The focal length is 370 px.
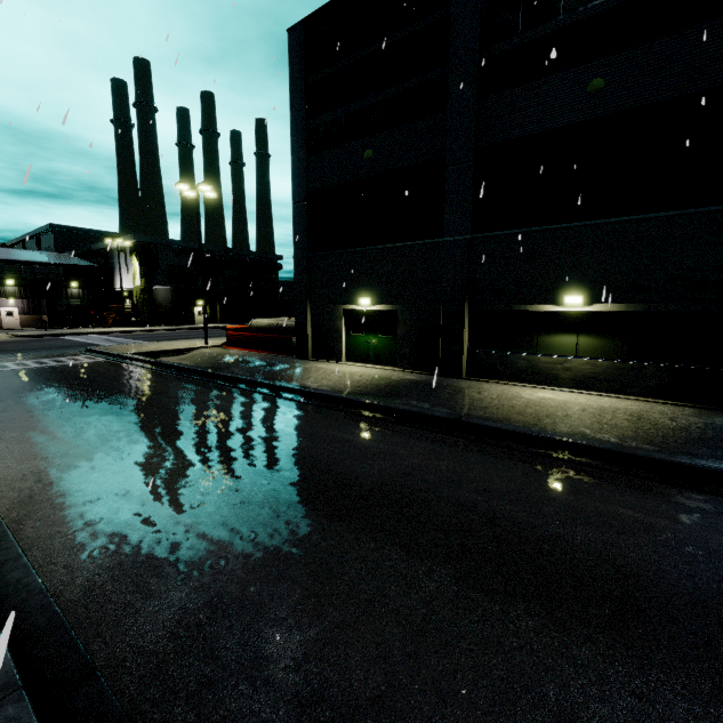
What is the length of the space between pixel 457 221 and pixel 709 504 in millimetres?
10620

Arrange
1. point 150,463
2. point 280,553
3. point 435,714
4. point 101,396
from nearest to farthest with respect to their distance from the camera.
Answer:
point 435,714, point 280,553, point 150,463, point 101,396

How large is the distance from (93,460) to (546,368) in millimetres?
12347

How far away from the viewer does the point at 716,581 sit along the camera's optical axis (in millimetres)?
3761

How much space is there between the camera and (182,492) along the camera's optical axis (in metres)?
5.53

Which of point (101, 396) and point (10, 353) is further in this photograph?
point (10, 353)

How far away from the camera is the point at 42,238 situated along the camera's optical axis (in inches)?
2538

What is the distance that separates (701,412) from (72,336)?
43.5 meters

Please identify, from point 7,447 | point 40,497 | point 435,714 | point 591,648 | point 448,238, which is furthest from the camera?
point 448,238

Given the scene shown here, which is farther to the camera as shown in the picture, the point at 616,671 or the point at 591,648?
the point at 591,648

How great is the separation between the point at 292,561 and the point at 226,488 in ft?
6.95

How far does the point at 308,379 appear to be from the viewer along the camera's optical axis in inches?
588

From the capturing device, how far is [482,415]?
1020 cm

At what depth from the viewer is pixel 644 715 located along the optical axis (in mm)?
2528

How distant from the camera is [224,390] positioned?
12319 mm

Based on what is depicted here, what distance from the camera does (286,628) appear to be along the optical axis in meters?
3.20

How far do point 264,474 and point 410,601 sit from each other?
339cm

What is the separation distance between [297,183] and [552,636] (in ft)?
60.7

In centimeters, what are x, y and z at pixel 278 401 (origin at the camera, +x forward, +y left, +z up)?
(1085, 248, -119)

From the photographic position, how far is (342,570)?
391 cm

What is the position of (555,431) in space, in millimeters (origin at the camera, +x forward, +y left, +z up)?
(8793, -4669, -1678)

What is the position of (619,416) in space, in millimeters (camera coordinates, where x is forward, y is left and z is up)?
(9289, -6555, -1395)

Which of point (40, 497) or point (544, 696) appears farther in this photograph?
point (40, 497)
